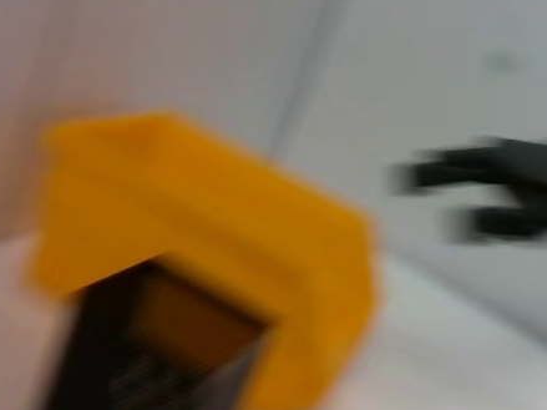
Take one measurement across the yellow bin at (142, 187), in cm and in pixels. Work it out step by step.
Real size ≈ 23.9 cm
Edge pixels: (48, 175), (357, 343)
Apparent size = √((357 - 48)² + (343 - 175)²) = 352 px
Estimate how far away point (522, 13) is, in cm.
80.3
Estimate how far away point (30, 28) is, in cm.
47.9
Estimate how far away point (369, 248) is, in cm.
56.3
